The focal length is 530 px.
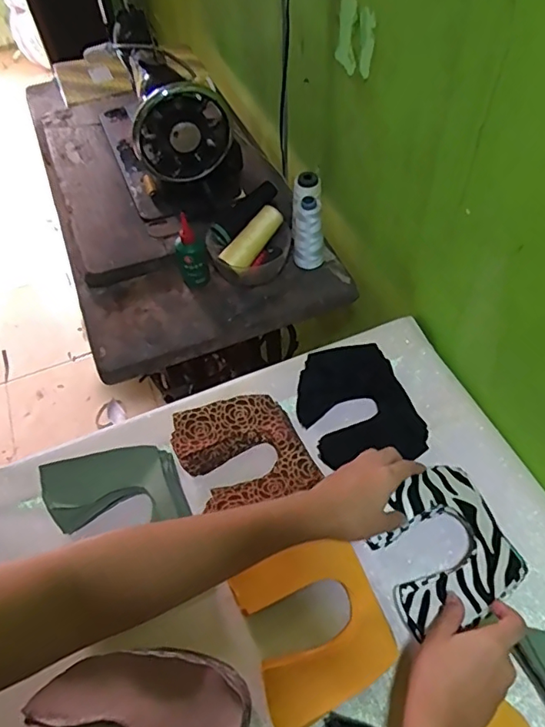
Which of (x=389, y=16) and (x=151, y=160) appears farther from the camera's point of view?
(x=151, y=160)

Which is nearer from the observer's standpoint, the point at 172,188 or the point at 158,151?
the point at 158,151

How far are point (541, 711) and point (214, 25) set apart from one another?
1.351 m

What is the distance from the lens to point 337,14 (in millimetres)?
682

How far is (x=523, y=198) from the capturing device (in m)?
0.470

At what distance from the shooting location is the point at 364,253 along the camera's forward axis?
86.5 cm

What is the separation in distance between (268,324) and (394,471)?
0.335 metres

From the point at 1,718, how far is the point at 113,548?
0.810 feet

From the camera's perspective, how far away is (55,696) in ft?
1.552

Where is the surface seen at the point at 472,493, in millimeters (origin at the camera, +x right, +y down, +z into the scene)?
(209, 136, 548)

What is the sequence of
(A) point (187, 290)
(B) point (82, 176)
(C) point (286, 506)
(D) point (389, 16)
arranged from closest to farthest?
(C) point (286, 506), (D) point (389, 16), (A) point (187, 290), (B) point (82, 176)

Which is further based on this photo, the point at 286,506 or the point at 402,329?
the point at 402,329

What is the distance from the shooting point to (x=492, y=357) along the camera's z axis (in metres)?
0.597

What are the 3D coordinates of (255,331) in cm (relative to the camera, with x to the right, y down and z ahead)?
(-2.4, -4.7, 76.7)

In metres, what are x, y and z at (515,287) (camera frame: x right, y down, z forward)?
(0.245, -0.077, 0.524)

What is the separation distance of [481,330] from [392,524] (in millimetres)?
246

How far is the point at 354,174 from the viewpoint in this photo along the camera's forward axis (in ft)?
2.676

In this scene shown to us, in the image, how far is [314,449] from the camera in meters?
0.631

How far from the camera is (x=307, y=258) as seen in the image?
2.648 ft

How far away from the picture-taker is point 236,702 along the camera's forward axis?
46.5 centimetres

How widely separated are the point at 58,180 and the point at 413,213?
649 millimetres

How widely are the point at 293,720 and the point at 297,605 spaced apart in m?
0.096

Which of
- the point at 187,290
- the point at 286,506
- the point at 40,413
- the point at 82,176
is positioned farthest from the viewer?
the point at 40,413
